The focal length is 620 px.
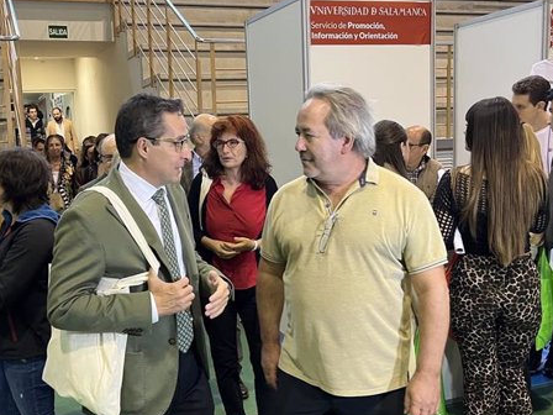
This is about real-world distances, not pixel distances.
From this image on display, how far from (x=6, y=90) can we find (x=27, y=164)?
12.2ft

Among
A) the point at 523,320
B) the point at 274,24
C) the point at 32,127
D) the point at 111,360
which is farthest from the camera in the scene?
the point at 32,127

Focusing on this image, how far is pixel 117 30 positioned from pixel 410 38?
4892mm

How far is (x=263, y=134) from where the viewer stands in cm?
435

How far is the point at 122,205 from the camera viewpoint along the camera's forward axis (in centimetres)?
153

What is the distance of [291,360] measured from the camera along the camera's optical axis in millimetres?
1749

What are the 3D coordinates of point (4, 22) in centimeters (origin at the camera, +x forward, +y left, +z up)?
(640, 290, 197)

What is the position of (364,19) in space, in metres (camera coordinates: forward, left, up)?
(3.79, -0.53, 1.13)

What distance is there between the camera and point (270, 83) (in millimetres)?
4130

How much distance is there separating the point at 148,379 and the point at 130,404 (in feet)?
0.25

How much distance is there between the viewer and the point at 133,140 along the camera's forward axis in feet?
5.13

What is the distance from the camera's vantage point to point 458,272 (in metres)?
2.44

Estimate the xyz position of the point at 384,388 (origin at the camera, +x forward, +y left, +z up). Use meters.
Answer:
(1.65, -0.28, -0.48)

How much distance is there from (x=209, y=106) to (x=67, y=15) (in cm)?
214

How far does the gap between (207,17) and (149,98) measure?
7.49 metres

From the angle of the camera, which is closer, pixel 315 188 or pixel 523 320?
pixel 315 188

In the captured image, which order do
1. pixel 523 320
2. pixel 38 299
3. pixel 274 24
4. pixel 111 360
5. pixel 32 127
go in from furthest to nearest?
1. pixel 32 127
2. pixel 274 24
3. pixel 523 320
4. pixel 38 299
5. pixel 111 360

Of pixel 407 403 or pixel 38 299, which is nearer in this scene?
pixel 407 403

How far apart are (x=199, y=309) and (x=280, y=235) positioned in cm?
32

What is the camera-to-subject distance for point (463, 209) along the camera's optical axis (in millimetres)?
2350

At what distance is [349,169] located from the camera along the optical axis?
165 cm

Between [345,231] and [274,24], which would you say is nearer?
[345,231]

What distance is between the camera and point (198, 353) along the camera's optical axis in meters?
1.76
